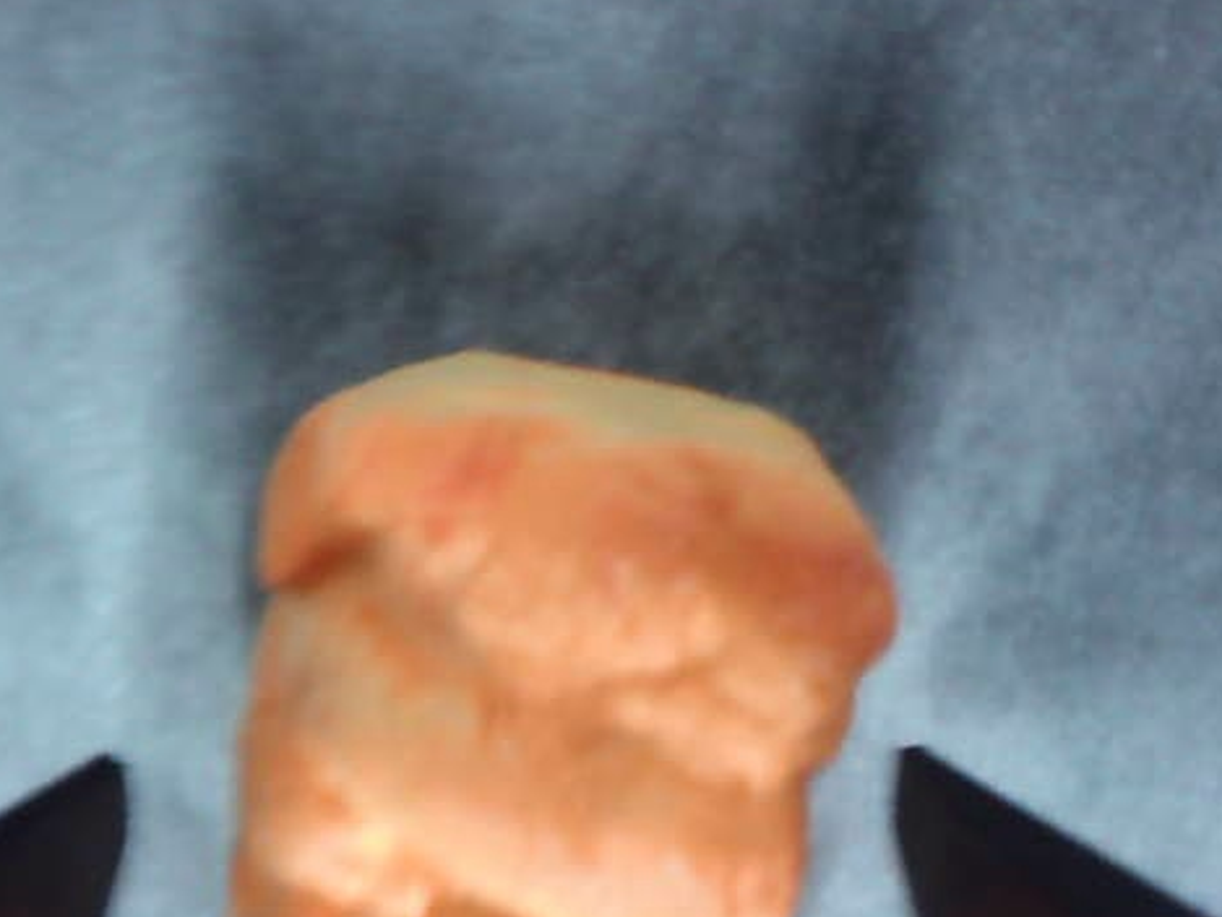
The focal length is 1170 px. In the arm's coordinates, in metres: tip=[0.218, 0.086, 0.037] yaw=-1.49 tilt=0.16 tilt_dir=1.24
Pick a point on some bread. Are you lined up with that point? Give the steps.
Bread: at (553, 772)
Going straight down, the gripper lands at: (517, 789)
Error right in the picture ≈ 0.007 m
Error up in the picture ≈ 0.020 m
Picture right, in the arm's axes = (cos(yaw), sin(yaw)) = (cos(-1.49), sin(-1.49)) = (0.081, -0.997)
Picture up, in the arm's axes = (-sin(yaw), cos(yaw)) = (0.997, 0.081)
Move = error right × picture right + error up × picture up = 0.007 × (0.081, -0.997) + 0.020 × (0.997, 0.081) = (0.021, -0.005) m
Target = tip + move = (0.218, 0.086) + (0.021, -0.005) = (0.239, 0.081) m
Length of the move = √(0.021² + (-0.005)²) = 0.022 m
Lined up (within 0.02 m)? 0.022 ≥ 0.02, so no
